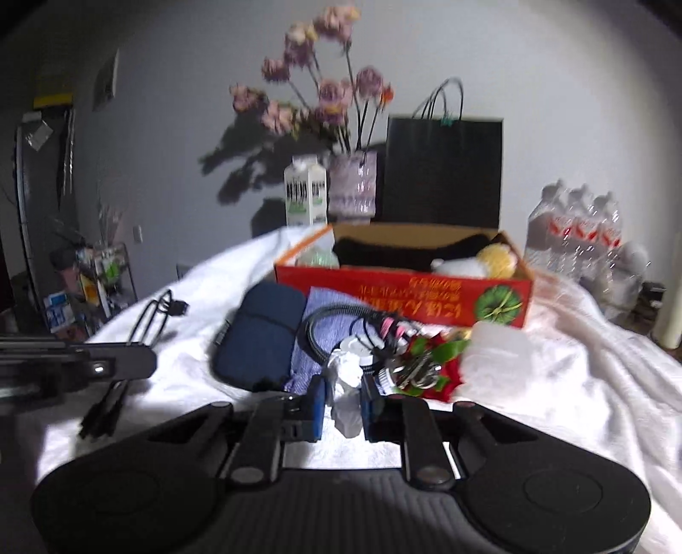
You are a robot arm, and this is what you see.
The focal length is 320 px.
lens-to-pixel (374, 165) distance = 65.2 cm
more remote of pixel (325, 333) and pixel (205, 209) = Pixel (205, 209)
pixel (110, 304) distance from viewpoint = 146.9 cm
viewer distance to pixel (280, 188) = 90.0 cm
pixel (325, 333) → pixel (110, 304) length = 175.4 cm
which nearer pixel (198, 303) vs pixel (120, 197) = Pixel (198, 303)
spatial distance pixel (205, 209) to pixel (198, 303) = 78.2 cm
